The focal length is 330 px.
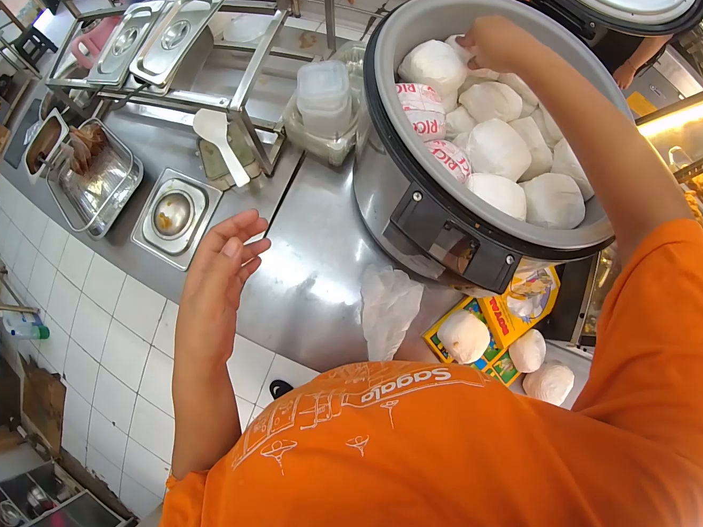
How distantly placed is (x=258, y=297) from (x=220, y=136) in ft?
0.97

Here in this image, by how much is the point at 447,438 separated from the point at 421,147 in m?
0.23

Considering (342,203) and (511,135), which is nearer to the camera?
(511,135)

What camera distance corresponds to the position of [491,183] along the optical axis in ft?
1.07

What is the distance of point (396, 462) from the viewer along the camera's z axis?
0.18 m

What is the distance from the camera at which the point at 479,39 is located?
0.29 meters

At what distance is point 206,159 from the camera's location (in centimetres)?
53.5

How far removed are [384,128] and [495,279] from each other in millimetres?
165

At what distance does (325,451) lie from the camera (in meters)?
0.20

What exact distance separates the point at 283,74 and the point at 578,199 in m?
0.62

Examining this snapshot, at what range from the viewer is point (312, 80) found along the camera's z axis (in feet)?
1.45

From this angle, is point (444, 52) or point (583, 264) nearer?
point (444, 52)

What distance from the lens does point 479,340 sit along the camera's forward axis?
50.3 cm

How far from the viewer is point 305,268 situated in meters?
0.57

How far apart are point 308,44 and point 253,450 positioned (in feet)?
2.56

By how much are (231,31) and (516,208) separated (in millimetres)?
736

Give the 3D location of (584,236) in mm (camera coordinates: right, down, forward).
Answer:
(227, -23, 257)

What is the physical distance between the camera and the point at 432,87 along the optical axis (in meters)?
0.35

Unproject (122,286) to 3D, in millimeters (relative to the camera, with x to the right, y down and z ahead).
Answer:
(-1199, 143, 1401)

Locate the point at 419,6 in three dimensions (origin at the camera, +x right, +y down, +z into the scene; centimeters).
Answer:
(7.9, -29.6, 28.5)
